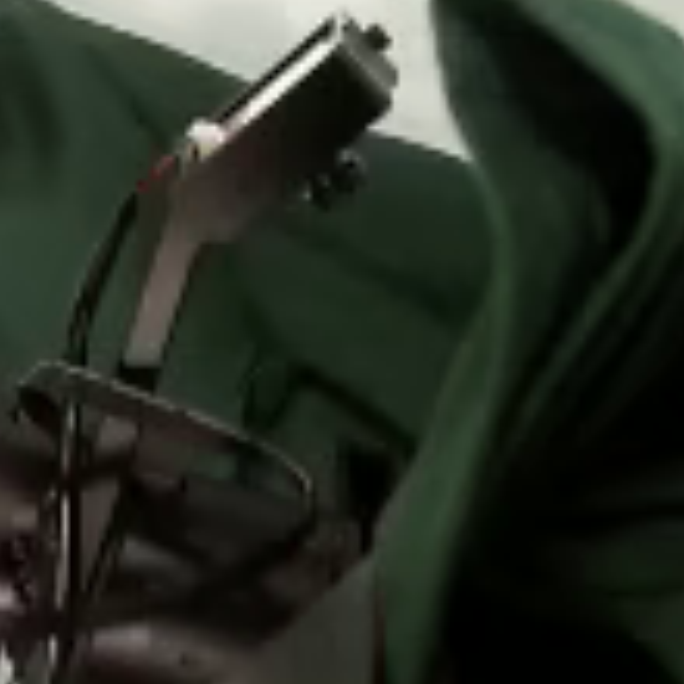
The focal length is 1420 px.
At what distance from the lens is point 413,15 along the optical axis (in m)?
0.466

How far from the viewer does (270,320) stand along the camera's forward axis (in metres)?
0.447

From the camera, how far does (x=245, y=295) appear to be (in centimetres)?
44.9

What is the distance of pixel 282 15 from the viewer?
0.497 metres

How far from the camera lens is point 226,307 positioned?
45.0 cm

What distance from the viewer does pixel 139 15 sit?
534mm
